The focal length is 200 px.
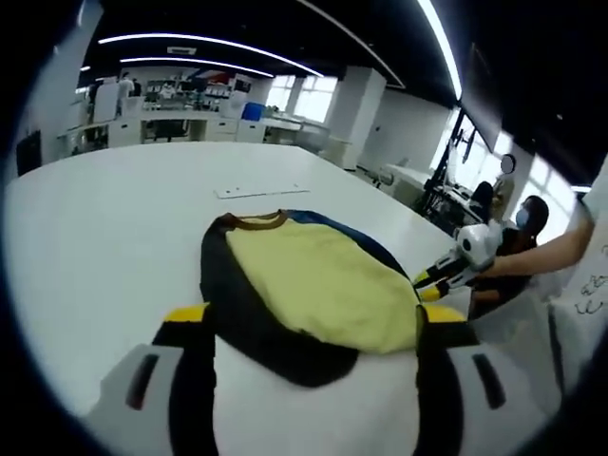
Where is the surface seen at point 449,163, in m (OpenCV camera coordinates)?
(0.673, -0.293, 0.787)

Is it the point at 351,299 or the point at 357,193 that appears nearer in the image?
the point at 351,299

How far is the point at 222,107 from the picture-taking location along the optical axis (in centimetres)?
204.4

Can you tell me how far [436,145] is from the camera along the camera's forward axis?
12.959 feet

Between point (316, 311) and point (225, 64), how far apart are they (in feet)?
23.195

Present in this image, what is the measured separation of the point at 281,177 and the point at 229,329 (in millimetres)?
558

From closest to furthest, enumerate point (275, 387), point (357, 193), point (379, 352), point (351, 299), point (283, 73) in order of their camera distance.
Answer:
1. point (275, 387)
2. point (379, 352)
3. point (351, 299)
4. point (357, 193)
5. point (283, 73)

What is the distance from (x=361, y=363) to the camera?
0.660ft

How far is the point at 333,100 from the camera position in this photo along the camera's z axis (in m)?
4.726

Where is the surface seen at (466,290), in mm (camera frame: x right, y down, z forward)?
(417, 181, 402)

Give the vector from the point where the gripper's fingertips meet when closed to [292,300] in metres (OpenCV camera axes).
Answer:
(-0.022, 0.040, 0.098)

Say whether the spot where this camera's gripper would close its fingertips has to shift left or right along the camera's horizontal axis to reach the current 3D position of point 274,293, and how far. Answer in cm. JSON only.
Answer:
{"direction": "left", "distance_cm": 4.3}

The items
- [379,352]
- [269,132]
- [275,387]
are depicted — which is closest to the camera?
[275,387]

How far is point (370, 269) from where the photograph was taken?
0.340 meters

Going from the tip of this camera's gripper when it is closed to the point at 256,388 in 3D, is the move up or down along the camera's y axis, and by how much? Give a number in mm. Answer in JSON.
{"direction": "down", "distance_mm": 116}

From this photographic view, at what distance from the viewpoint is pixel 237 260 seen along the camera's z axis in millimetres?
263

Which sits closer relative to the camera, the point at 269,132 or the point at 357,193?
the point at 357,193

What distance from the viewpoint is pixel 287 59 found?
13.558ft

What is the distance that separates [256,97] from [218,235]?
750.6 cm

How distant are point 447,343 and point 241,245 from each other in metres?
0.297

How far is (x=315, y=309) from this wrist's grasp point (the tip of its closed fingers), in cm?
11.2

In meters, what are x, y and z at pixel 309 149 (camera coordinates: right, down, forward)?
(-0.055, -1.045, 2.709)

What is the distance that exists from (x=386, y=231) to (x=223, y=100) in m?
2.547

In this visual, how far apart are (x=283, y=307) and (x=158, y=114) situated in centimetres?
265.2

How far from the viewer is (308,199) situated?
57.3 centimetres

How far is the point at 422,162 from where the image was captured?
427.3 centimetres

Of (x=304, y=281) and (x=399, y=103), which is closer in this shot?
(x=304, y=281)
